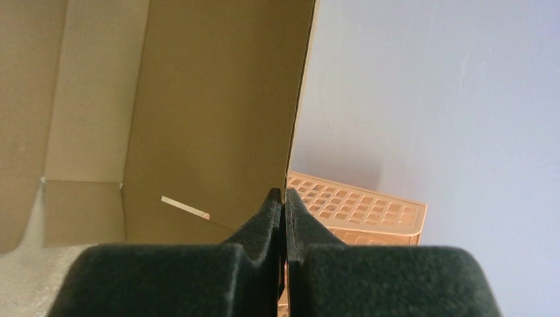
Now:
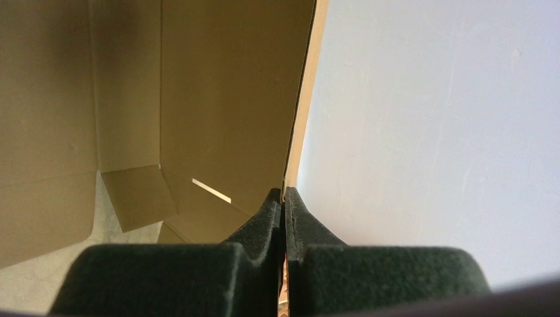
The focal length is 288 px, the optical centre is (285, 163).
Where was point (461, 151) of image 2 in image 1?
[458, 34]
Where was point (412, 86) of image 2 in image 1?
out of view
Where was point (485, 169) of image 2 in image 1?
[487, 52]
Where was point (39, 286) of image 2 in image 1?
out of view
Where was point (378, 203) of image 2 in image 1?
[365, 112]
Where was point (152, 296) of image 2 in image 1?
on the gripper
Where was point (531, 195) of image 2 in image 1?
[541, 75]
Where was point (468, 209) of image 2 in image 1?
[466, 104]
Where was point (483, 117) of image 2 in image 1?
out of view
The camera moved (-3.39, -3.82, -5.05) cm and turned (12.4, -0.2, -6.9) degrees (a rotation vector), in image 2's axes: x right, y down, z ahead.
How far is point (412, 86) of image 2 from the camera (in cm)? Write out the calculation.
In image 1: out of view, so can't triangulate
Depth by eye: about 45.7 cm
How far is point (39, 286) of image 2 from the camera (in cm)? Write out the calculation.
In image 1: out of view, so can't triangulate
Depth by eye: about 23.3 cm
